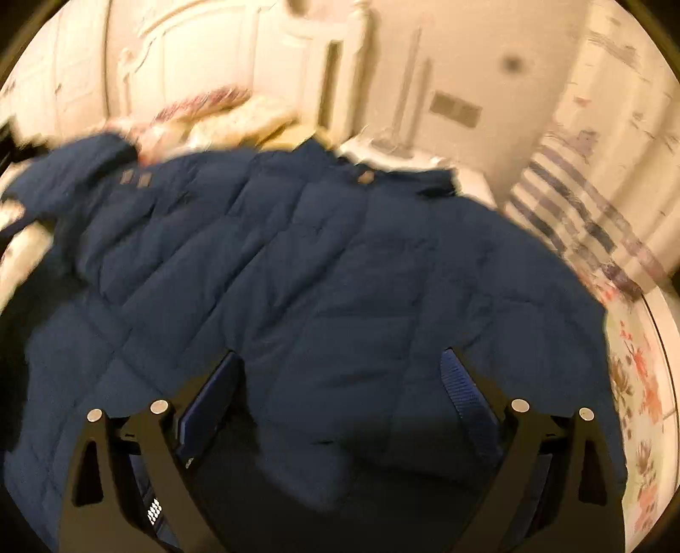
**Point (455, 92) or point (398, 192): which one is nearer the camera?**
point (398, 192)

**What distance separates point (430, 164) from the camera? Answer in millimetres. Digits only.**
753

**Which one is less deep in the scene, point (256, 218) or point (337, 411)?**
point (337, 411)

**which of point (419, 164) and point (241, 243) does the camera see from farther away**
point (419, 164)

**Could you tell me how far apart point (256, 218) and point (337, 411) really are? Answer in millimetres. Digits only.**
139

